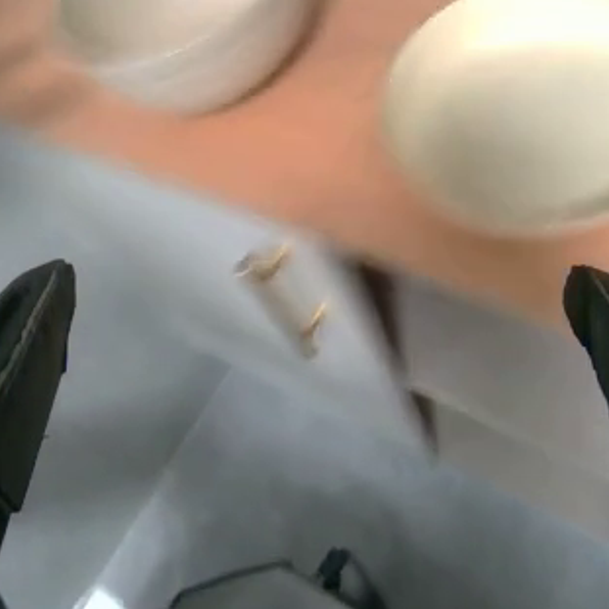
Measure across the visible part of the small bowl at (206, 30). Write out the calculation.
Real size ≈ 13.0 cm
Edges: (59, 30), (302, 30)
Size in the image = 302 - 59 = 243 px
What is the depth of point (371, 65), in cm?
32.7
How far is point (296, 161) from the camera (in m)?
0.310
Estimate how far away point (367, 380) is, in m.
0.613
